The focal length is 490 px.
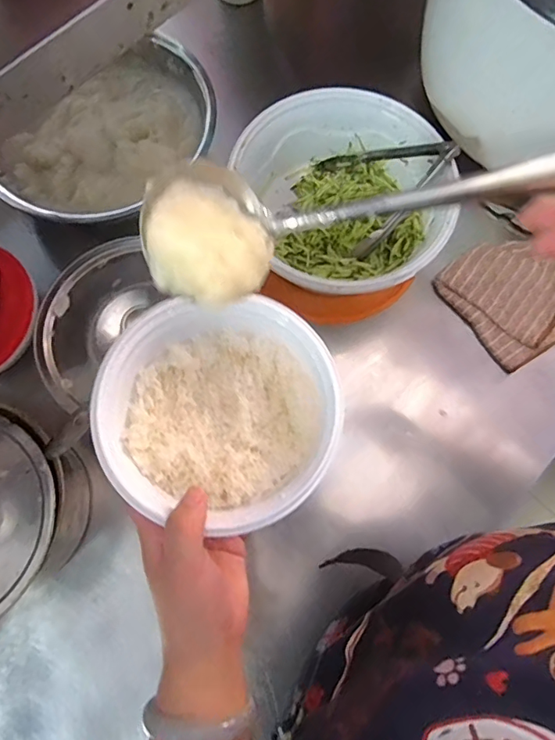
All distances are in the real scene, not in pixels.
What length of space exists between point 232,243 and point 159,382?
149 mm

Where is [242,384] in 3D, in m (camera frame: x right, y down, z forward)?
(-0.026, 0.011, 0.362)

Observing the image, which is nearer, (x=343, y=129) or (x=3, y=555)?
(x=3, y=555)

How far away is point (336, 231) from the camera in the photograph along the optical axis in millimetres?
573

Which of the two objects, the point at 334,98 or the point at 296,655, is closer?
the point at 296,655

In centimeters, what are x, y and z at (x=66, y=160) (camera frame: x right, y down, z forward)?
(-24.7, -24.6, 57.5)

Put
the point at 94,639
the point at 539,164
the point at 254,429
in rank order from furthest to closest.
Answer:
the point at 94,639 → the point at 254,429 → the point at 539,164

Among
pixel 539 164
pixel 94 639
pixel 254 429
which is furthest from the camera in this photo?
pixel 94 639

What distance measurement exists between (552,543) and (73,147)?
61.4cm

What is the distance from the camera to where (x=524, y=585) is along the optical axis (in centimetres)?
24.6

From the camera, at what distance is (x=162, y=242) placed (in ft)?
0.765

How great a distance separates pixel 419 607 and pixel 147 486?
0.184 meters

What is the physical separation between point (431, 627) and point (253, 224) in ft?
0.776

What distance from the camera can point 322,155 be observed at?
620mm

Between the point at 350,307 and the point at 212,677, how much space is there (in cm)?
40.4

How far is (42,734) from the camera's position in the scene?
1.547 feet

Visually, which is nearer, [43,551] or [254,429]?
[254,429]

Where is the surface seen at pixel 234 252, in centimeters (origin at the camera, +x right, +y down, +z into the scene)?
(-2.2, -6.1, 25.5)

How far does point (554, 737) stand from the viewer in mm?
186

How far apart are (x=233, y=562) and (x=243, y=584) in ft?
0.053

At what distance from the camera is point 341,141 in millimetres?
603

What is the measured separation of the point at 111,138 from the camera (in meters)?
0.578

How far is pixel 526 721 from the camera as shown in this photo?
0.194m
